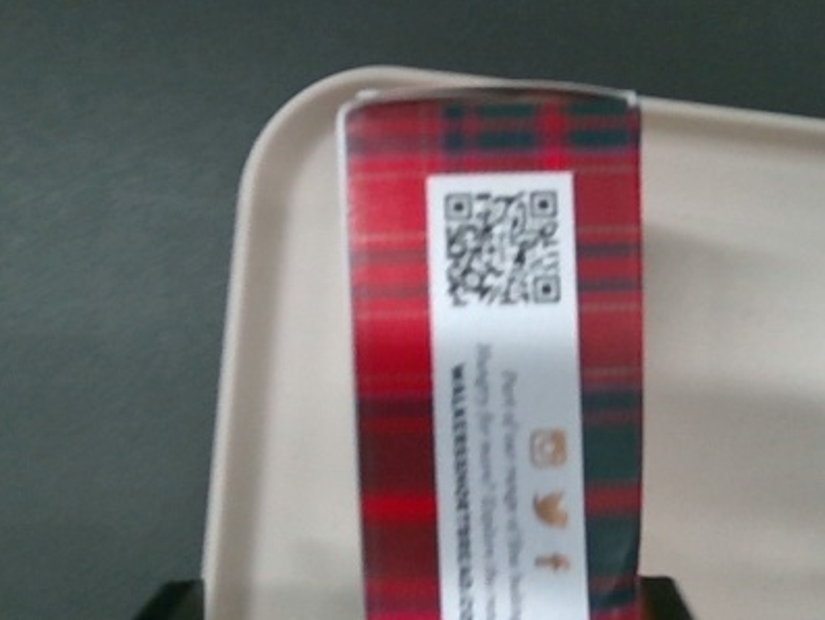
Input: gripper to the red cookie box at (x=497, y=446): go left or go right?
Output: right
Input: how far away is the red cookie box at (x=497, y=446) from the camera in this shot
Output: around 119 millimetres
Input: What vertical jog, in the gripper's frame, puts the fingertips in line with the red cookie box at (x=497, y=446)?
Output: 42 millimetres up
